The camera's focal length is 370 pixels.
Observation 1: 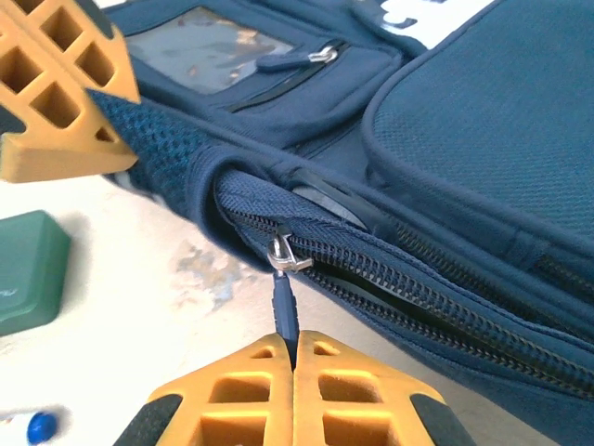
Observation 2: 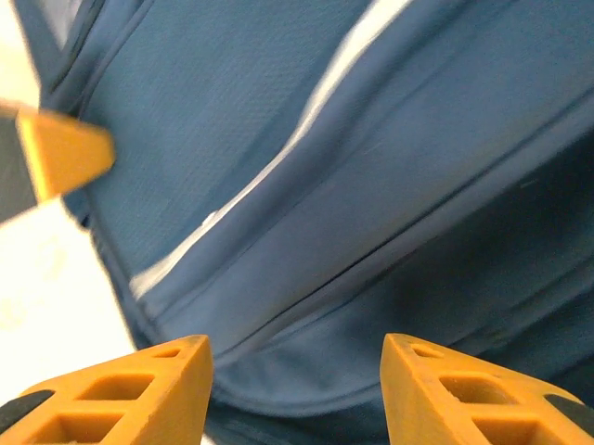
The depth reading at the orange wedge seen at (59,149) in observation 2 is 15.5 cm.
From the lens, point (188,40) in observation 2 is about 15.6 cm away.
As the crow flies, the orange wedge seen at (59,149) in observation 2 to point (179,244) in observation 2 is 6.5 cm.
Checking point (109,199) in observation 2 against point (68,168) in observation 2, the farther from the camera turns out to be point (109,199) in observation 2.
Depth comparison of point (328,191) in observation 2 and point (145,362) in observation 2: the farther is point (328,191) in observation 2.
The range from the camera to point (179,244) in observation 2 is 16.1 cm.
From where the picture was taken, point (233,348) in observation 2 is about 14.8 cm away.
